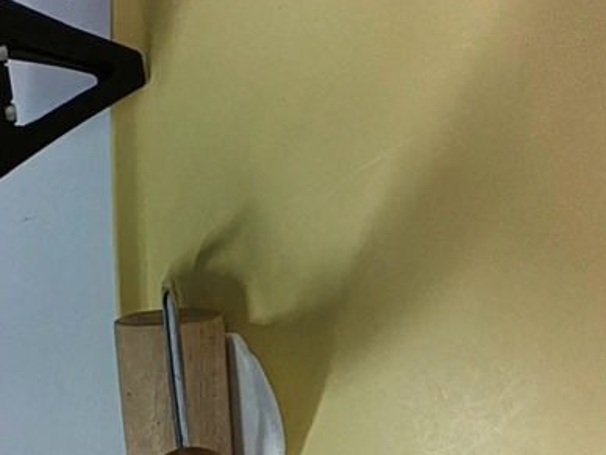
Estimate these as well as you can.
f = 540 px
Point (x=388, y=158) and point (x=178, y=116): which of them is farther from the lens?
A: point (x=178, y=116)
B: point (x=388, y=158)

A

What depth would a depth sensor at the camera report for the wooden roller at pixel (x=206, y=394)?
A: 0.171 m
B: 1.095 m
C: 0.318 m
D: 0.590 m

A

Is point (x=331, y=299) less than 0.4 m from the camera?
A: No
B: Yes

B

I'd like the distance from the camera to the yellow board at pixel (x=428, y=222).
A: 0.037 m
B: 0.159 m
C: 0.076 m

B

Is it more than 0.32 m from the camera to point (x=189, y=308)?
A: Yes
B: No

B

Checking: how far is point (x=164, y=321) from my camera right now?
A: 0.694 m
B: 0.335 m
C: 0.161 m

C

What's the camera's distance to point (x=427, y=33)?
A: 0.054 m
B: 0.258 m
C: 0.090 m
D: 0.153 m

D

please estimate depth for point (x=425, y=232)
A: 1.448 m
B: 0.694 m
C: 0.159 m
D: 0.333 m

C

